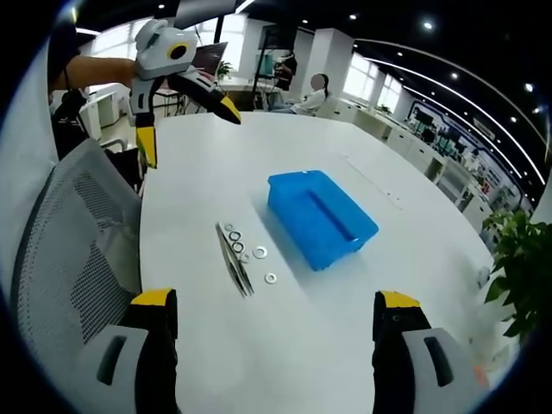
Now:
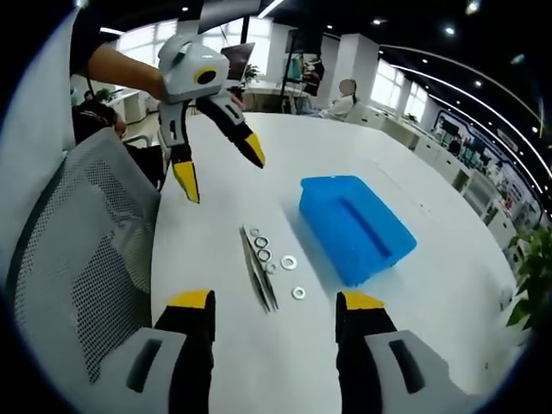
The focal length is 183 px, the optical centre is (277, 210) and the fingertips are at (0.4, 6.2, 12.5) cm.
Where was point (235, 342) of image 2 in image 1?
[217, 327]
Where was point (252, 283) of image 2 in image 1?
[229, 272]
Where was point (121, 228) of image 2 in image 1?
[106, 234]
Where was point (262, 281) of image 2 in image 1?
[238, 269]
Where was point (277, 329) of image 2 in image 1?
[253, 312]
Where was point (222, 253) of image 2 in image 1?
[200, 248]
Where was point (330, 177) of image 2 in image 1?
[301, 172]
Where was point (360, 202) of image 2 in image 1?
[324, 194]
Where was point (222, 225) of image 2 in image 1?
[199, 223]
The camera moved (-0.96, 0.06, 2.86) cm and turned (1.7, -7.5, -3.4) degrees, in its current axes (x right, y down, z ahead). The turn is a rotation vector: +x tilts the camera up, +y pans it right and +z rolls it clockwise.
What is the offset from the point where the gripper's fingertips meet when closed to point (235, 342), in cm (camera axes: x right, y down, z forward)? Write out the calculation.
Same point in image 1: (217, 327)
Lens distortion: too large to triangulate
Depth by eye ≈ 14.2 cm
Right of the camera ≈ -4.1 cm
Down from the camera ≈ 13.0 cm
Offset = (right, down, depth) - fingertips = (-4.1, 13.0, 14.2) - (0.4, 6.2, 12.5) = (-4.5, 6.8, 1.7) cm
Between the fingers? no
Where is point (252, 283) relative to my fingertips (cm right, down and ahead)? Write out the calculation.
Same point in image 1: (229, 272)
Lens distortion: small
Corrected for the turn = (229, 272) rotated by (-1.7, 7.5, 3.4) degrees = (250, 274)
Shift in y = 274 - 283 = -9 px, too small to triangulate
Depth by eye ≈ 19.5 cm
Right of the camera ≈ -2.9 cm
Down from the camera ≈ 8.3 cm
Offset = (right, down, depth) - fingertips = (-2.9, 8.3, 19.5) - (0.4, 6.2, 12.5) = (-3.3, 2.1, 7.0) cm
Between the fingers? no
